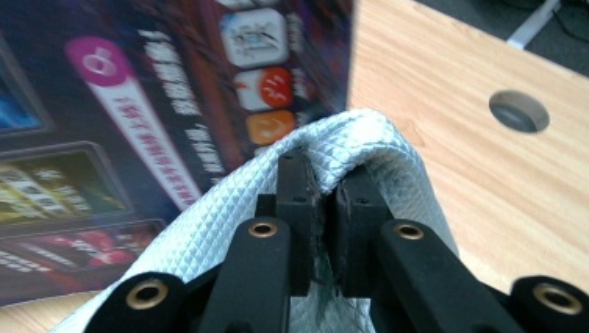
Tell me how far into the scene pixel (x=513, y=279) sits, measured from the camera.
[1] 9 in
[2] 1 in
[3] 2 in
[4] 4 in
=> [1]
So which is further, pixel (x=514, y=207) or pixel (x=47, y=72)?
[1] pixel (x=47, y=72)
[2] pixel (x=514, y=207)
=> [2]
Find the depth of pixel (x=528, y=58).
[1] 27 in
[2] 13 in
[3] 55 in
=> [2]
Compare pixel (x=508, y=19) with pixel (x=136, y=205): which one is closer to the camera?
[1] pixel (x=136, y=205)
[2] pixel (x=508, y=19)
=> [1]
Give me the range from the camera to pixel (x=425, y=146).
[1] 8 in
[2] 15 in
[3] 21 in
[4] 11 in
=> [4]
